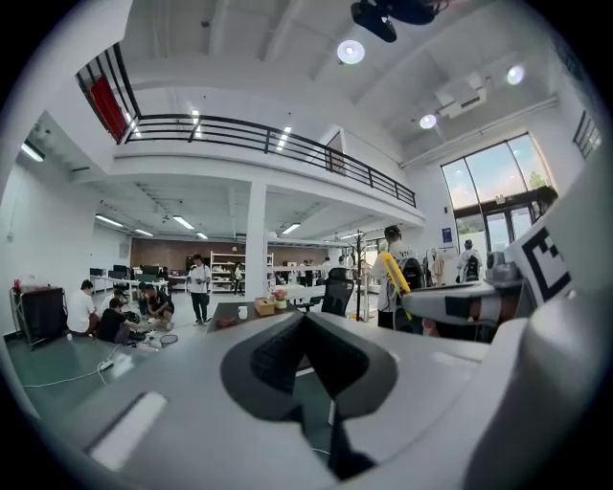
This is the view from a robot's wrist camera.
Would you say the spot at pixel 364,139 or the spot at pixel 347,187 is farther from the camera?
The spot at pixel 364,139 is the farther one.
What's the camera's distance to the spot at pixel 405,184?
Looks like 14.4 ft.
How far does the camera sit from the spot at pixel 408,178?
14.9 ft from the camera.
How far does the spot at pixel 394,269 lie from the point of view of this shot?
0.6 ft from the camera.
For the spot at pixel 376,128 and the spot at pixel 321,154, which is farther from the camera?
Farther: the spot at pixel 376,128
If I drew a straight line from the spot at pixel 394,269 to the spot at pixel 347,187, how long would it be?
Around 8.4 ft, point to point.
